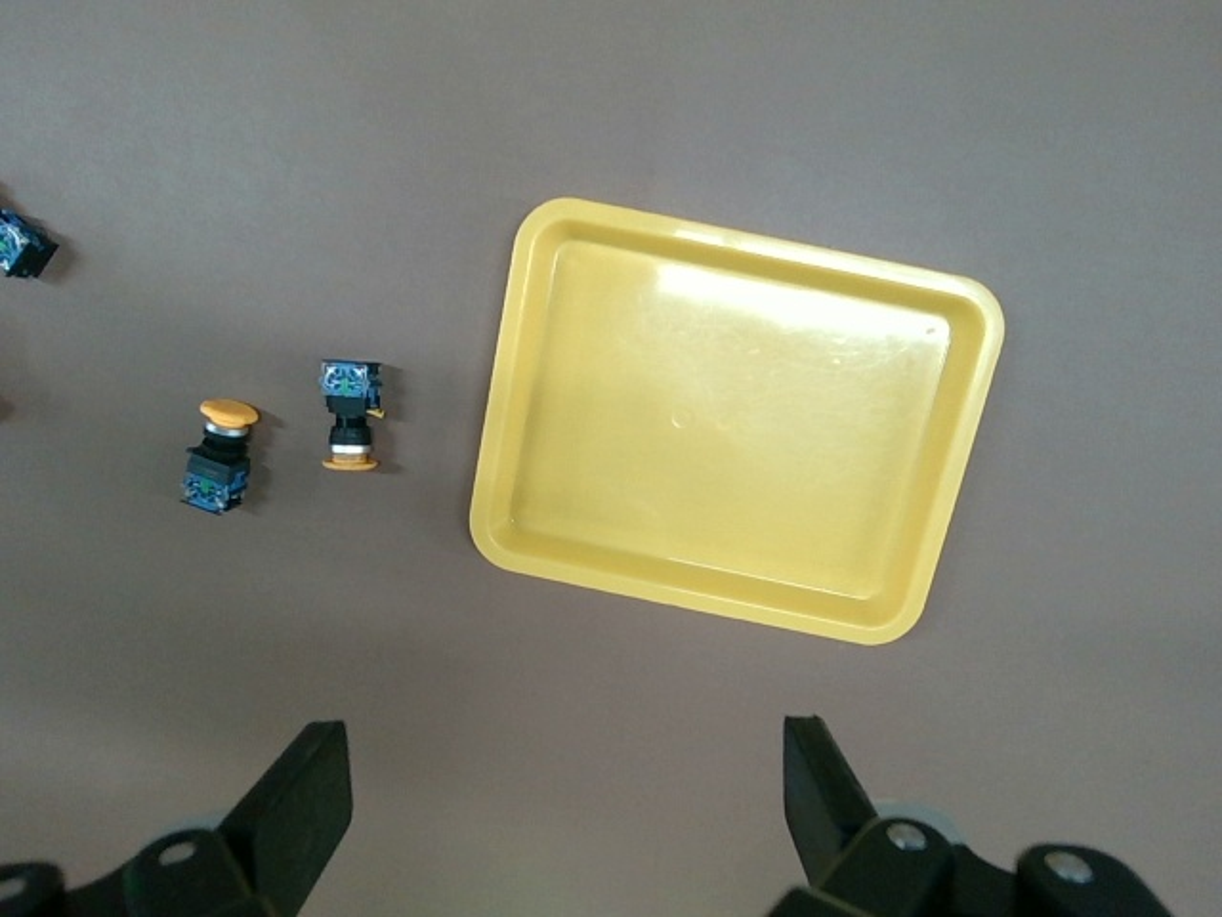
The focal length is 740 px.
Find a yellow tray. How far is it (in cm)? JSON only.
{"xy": [732, 419], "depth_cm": 53.5}
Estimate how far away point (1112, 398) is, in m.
0.513
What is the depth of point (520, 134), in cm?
50.9
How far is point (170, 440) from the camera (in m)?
0.568
